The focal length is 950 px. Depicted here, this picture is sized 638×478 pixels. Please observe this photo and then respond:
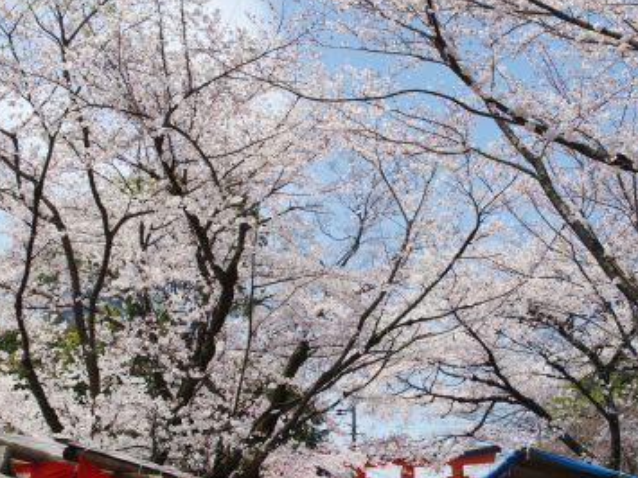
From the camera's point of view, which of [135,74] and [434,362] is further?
[434,362]

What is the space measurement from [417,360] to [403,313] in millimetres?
5823

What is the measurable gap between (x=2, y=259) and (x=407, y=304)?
7.41 meters

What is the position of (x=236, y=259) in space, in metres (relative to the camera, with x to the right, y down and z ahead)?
(-1.09, 0.27, 12.70)

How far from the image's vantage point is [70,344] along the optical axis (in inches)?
775

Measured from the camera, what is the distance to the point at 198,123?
1384cm

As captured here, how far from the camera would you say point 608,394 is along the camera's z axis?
1953 centimetres

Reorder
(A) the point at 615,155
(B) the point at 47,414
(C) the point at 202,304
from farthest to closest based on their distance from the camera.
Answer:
(C) the point at 202,304 → (B) the point at 47,414 → (A) the point at 615,155

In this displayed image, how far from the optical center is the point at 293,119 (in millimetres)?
14832

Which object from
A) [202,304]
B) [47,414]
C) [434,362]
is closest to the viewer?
[47,414]

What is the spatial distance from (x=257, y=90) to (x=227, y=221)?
202 cm

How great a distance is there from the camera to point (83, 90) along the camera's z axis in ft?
40.7

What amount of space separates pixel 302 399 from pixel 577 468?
219 inches

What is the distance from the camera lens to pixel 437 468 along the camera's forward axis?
2108 cm

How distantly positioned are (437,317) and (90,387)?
5111mm

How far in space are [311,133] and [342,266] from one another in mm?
3129

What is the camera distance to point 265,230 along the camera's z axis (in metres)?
16.0

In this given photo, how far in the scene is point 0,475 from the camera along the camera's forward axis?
5.53 m

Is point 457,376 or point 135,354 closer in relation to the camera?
point 135,354

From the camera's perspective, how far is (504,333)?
21053 mm

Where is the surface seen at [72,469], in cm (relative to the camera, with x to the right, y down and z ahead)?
(-186, 174, 739)

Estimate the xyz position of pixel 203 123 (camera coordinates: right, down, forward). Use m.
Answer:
(-1.69, -1.70, 13.97)

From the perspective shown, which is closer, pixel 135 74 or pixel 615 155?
pixel 615 155
